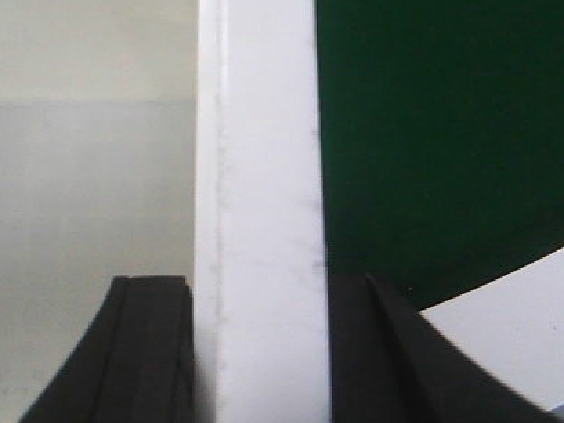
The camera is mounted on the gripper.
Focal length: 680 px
<question>Tell me the distance from the camera to the spot at pixel x=263, y=165. No need to be exact. Reply in plain English.</question>
<answer>The depth is 11 centimetres.</answer>
<question>Tell me the distance from the camera to the spot at pixel x=472, y=249. No need to be exact. Reply in plain English.</question>
<answer>The depth is 43 centimetres.</answer>
<question>Tell me the distance from the camera to the spot at pixel x=145, y=340. No need to be exact. Reply in plain English.</question>
<answer>The depth is 10 centimetres.</answer>
<question>Tell me the distance from the camera to the spot at pixel x=201, y=69. No need to be exact. Reply in plain English.</question>
<answer>The depth is 12 centimetres.</answer>
<question>Tell me the distance from the camera to the spot at pixel x=58, y=210. No need to be exact. Reply in plain English.</question>
<answer>The depth is 33 centimetres.</answer>
<question>Tell me the distance from the camera to the spot at pixel x=13, y=304. No need to be exact. Reply in plain English.</question>
<answer>The depth is 31 centimetres.</answer>
<question>What is the depth value of the spot at pixel x=20, y=400? No need to be exact. Reply in plain English.</question>
<answer>Looks like 35 centimetres.</answer>
<question>need distance the spot at pixel x=20, y=400 to the spot at pixel x=263, y=165
No need to be exact. Reply in plain English.</question>
<answer>It's about 30 centimetres.</answer>
